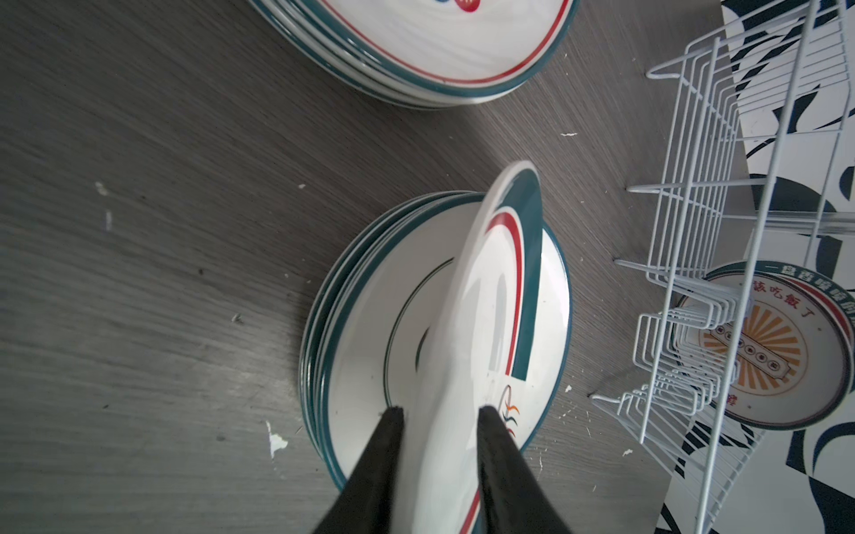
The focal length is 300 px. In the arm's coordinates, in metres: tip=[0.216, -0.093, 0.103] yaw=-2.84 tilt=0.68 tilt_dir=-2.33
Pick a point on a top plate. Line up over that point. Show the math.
Top plate: pixel (461, 47)
Spot straight below the gripper: (435, 425)
Offset right in the picture ~ 0.045 m
Offset up in the picture ~ 0.132 m
Picture right, in the arm's axes = (cos(yaw), sin(yaw)) = (cos(-2.84), sin(-2.84)) = (-0.955, -0.297)
Picture up, in the arm's axes = (-sin(yaw), cos(yaw)) = (0.297, -0.955)
Move = offset right * picture right + offset up * picture up = 0.045 * (-0.955, -0.297) + 0.132 * (0.297, -0.955) = (-0.004, -0.139) m
New position = tip + move = (0.216, -0.093) + (-0.004, -0.139) = (0.212, -0.232) m
Distance to move = sqrt((-0.004)**2 + (-0.139)**2) = 0.139 m
Lined up to begin with (within 0.02 m)? 0.139 >= 0.02, so no
